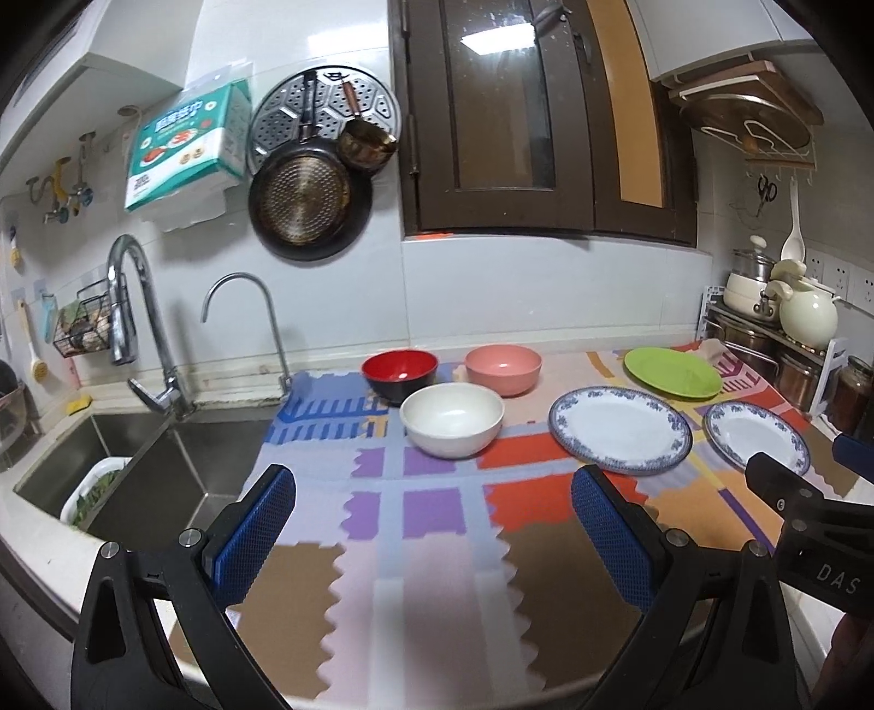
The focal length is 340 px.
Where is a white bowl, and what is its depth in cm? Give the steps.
Position in the image: (453, 418)
Edge pixels: (400, 421), (502, 421)
Size in pixels = 502 - 400 = 102 px
True size ≈ 12.7 cm
Distance = focal length × true size / size in pixels = 340 × 12.7 / 102 = 42.3 cm
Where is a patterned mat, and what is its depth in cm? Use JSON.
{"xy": [426, 546], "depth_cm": 28.2}
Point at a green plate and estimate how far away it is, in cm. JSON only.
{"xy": [672, 373], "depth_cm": 54.2}
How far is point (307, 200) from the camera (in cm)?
46.5
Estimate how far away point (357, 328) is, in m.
0.610
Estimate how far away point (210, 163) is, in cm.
34.5
